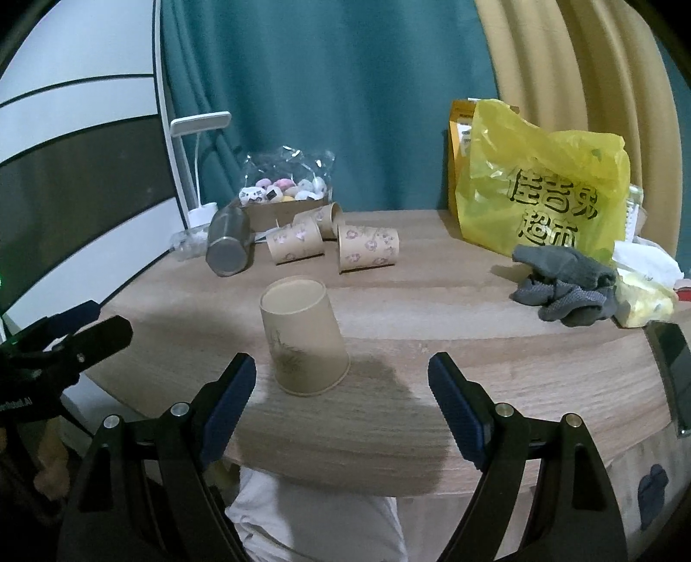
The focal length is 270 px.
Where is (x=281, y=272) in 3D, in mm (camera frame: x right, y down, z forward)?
(-97, -17, 419)

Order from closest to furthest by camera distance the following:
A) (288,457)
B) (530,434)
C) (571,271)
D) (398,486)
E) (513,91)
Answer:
(530,434)
(398,486)
(288,457)
(571,271)
(513,91)

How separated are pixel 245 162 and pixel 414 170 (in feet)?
1.362

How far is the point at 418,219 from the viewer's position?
55.3 centimetres

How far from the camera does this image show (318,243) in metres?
0.421

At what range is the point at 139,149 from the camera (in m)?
0.451

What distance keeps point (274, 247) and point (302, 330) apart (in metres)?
0.255

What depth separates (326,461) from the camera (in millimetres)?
160

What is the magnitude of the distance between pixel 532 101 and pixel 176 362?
0.832 metres

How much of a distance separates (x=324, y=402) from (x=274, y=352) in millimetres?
60

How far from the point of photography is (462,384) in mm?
86

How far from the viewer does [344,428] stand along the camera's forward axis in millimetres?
183

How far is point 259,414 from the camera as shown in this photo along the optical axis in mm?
200

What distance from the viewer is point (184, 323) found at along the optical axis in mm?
324

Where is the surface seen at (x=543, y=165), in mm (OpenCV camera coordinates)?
(313, -182, 297)

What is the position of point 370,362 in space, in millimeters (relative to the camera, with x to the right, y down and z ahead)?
(27, 74, 240)

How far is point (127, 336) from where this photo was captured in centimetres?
11.4

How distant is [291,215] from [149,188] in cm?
38.4

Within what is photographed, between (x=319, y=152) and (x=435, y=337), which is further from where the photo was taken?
(x=319, y=152)

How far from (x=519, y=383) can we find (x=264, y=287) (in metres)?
0.346

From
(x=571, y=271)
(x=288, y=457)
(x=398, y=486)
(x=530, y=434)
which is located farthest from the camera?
(x=571, y=271)

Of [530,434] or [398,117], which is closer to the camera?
[530,434]

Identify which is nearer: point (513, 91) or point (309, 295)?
point (309, 295)
